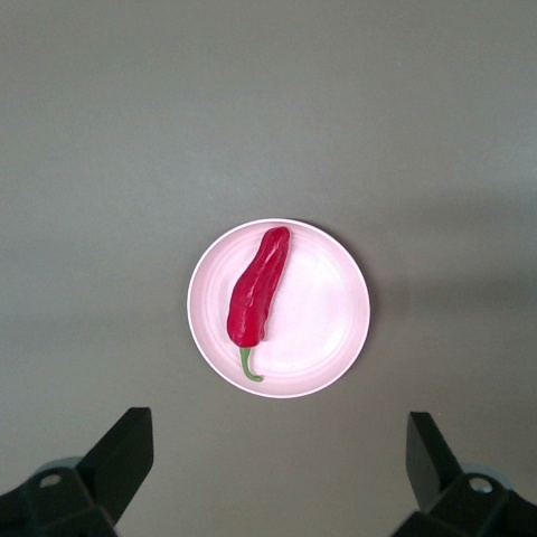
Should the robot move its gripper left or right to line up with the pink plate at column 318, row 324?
right
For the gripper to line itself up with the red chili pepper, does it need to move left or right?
left
